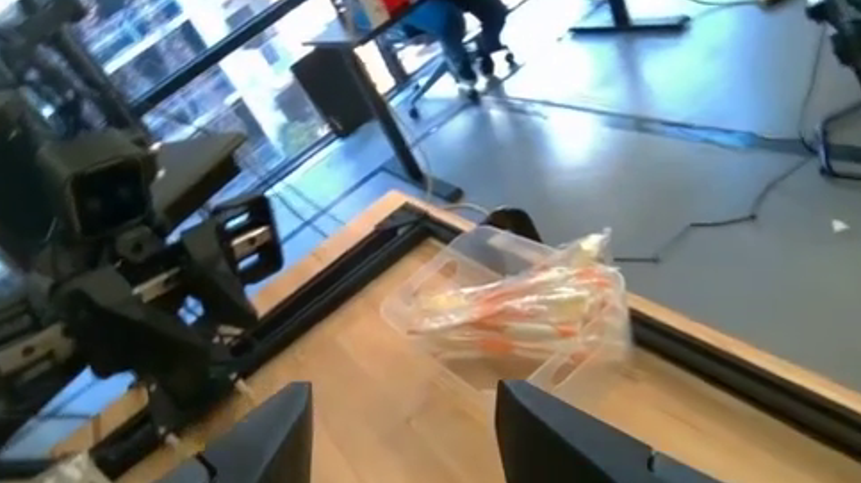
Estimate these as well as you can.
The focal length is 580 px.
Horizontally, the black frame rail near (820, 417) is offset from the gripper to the right.
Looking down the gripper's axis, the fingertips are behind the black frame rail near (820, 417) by 20.9 centimeters.
